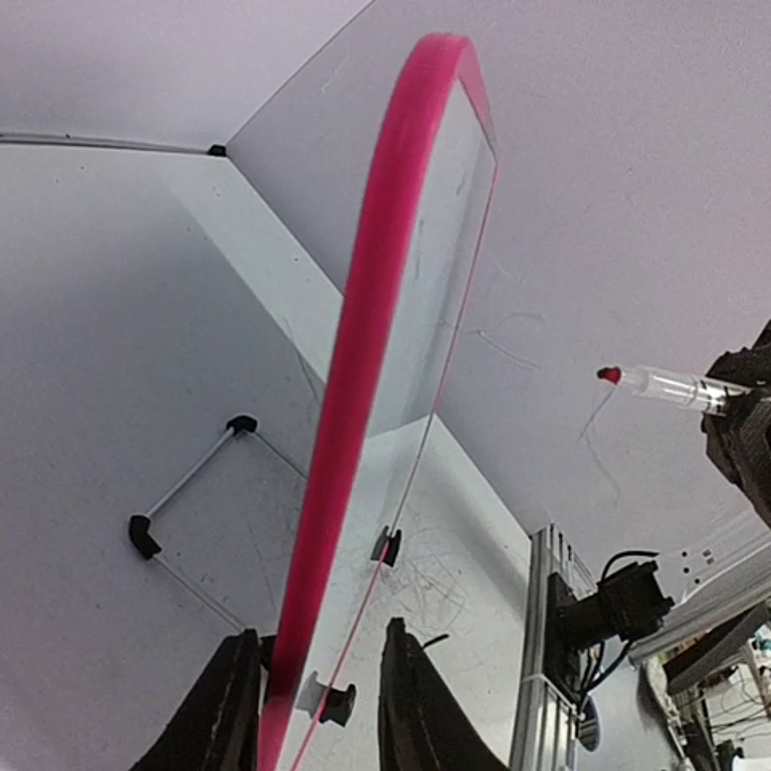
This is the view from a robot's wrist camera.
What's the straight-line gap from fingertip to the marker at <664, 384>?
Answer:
~101 mm
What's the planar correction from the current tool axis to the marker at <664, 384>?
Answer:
right by 84 mm, up by 34 mm
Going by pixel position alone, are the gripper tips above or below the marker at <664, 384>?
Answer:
below
